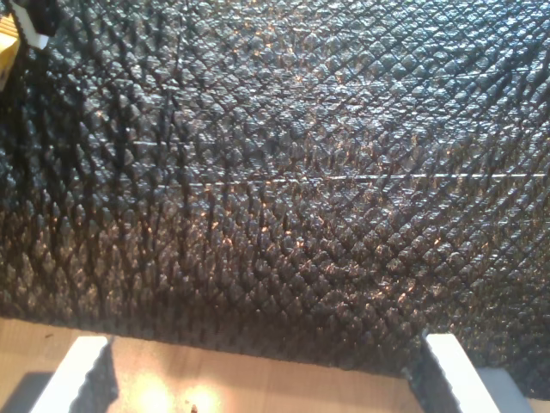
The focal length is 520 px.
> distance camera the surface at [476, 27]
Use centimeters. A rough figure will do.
31cm.
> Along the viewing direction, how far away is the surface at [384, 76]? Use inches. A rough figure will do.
11in.
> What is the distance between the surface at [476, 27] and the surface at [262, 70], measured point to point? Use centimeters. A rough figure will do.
13cm.
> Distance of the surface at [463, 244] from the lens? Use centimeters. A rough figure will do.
27cm.
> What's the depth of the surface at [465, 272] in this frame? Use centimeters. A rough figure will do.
26cm.
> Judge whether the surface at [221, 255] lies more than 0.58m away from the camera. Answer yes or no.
No.
